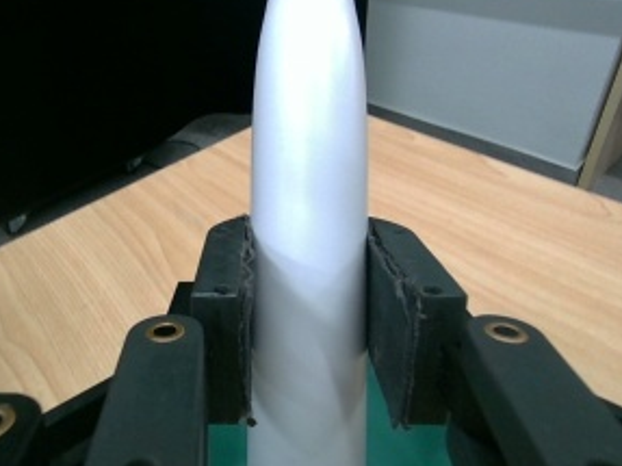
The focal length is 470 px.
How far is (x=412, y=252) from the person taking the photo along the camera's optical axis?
8.8 centimetres

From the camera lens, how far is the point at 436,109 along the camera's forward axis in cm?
150.6

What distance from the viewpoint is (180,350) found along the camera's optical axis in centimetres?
6.4

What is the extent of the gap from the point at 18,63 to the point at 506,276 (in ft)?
4.161

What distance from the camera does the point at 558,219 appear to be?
0.321 meters

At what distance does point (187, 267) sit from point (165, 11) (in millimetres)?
1281

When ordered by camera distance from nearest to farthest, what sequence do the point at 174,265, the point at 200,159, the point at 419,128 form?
the point at 174,265
the point at 200,159
the point at 419,128

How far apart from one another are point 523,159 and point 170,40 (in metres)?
1.094

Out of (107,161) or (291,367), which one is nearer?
(291,367)

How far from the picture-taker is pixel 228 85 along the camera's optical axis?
1.630 meters

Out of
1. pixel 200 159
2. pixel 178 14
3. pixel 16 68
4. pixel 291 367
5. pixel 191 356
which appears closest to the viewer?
pixel 191 356

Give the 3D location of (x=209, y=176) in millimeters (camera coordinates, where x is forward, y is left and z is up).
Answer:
(380, 84, 46)

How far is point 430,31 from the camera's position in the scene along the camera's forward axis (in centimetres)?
138.1

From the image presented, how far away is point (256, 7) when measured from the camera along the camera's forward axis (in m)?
1.558

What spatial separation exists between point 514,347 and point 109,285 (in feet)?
0.895

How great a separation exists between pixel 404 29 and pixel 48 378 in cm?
144.1

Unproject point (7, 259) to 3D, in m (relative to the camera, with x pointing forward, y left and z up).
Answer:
(0.314, 0.215, -0.019)

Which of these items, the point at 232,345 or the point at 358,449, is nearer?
the point at 232,345

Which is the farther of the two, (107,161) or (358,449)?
(107,161)

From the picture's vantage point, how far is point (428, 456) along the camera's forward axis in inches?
8.00

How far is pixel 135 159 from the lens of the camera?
1497 mm

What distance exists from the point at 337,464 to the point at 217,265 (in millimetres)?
45

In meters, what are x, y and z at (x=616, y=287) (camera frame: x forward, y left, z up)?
(0.275, -0.167, -0.030)
